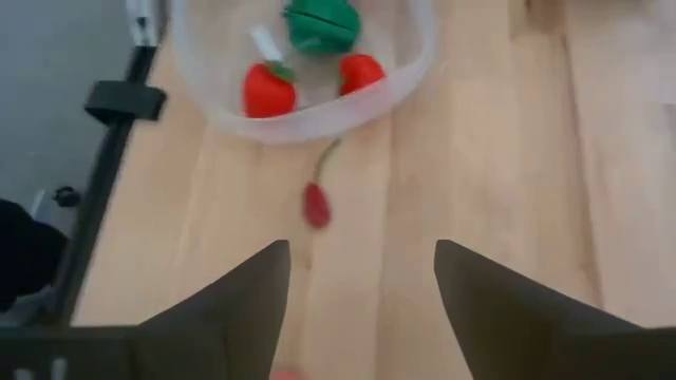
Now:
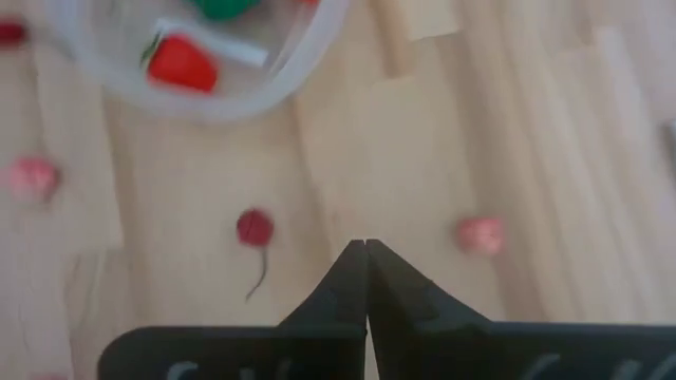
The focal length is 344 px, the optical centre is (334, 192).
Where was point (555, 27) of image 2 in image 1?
out of view
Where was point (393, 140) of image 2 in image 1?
out of view
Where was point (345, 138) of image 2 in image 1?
out of view
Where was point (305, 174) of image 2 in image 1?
out of view
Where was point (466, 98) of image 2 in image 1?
out of view
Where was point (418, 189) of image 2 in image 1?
out of view
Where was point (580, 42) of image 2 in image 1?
out of view
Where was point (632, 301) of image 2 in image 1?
out of view
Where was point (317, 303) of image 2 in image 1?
on the gripper
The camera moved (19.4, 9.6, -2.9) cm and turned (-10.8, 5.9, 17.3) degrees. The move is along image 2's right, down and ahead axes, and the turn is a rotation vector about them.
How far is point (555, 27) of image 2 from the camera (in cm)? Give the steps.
Match in image 1: out of view, so can't triangulate
Depth ≈ 25.6 cm
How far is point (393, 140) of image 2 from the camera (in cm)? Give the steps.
Match in image 1: out of view, so can't triangulate
Depth ≈ 24.6 cm
